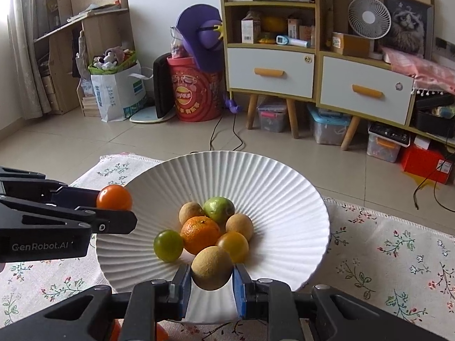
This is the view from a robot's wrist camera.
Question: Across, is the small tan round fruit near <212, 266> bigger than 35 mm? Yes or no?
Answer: no

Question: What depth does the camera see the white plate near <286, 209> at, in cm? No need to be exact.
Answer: It's about 24 cm away.

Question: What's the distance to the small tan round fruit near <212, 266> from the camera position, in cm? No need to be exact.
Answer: Estimated at 13 cm.

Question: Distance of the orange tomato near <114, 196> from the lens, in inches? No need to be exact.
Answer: About 7 in.

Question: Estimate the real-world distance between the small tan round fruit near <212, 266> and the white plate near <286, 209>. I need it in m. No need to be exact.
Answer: I'd say 0.14 m.

